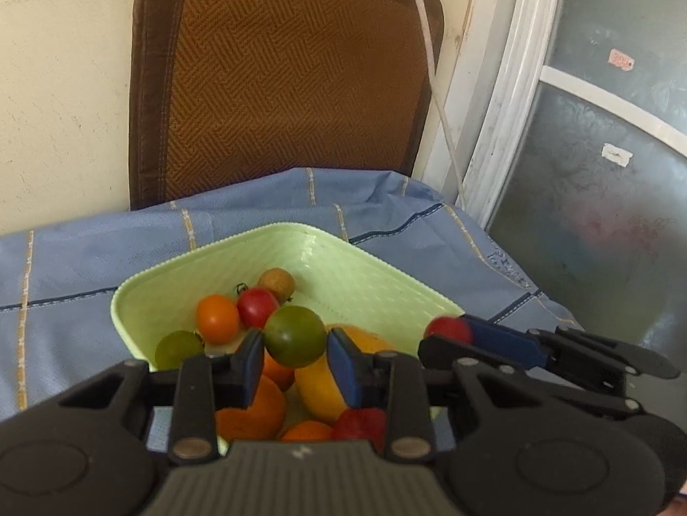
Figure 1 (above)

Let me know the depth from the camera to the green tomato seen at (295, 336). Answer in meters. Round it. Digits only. 0.15
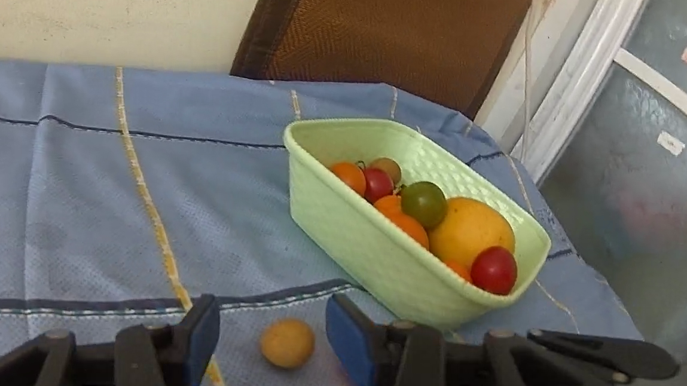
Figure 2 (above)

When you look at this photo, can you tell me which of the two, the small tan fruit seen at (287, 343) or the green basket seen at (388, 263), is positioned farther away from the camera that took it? green basket
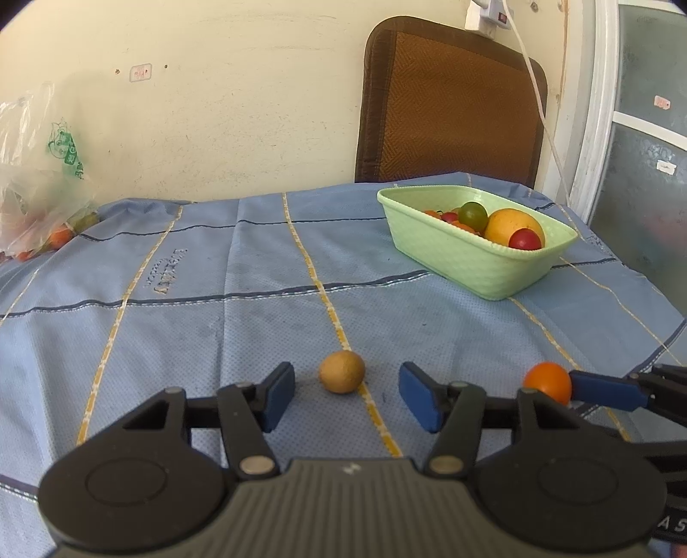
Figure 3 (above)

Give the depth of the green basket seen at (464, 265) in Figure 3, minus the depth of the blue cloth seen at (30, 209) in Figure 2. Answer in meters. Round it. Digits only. 0.04
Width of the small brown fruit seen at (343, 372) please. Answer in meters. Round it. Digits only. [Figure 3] 0.02
